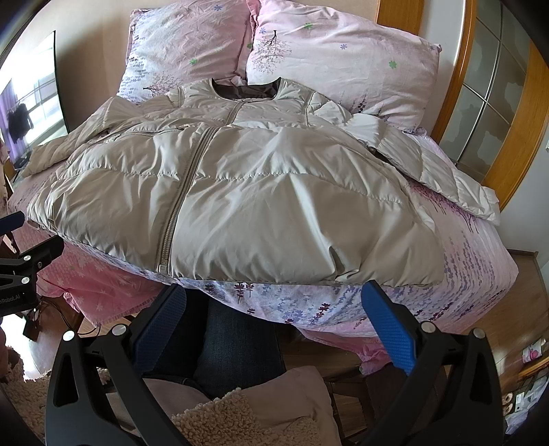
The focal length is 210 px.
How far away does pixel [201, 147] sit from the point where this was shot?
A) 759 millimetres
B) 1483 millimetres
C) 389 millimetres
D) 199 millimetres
D
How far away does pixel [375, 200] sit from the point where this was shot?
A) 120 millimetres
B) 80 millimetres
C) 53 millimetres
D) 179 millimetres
D
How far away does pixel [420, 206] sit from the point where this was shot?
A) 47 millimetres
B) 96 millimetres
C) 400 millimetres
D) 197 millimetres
D
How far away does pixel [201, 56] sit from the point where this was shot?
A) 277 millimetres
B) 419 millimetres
B
